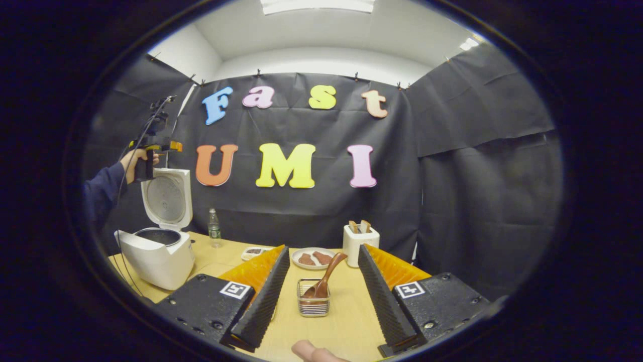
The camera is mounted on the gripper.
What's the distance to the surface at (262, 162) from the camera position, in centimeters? Roughly 94.2 cm.
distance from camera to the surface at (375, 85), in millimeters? 1104 mm, roughly.
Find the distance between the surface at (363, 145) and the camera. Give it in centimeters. I'd say 100.1 cm.
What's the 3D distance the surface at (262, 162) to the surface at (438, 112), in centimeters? ~126.3 cm
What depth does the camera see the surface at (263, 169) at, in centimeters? The camera is 93.8 cm from the surface at (263, 169).
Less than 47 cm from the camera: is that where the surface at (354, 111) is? No.
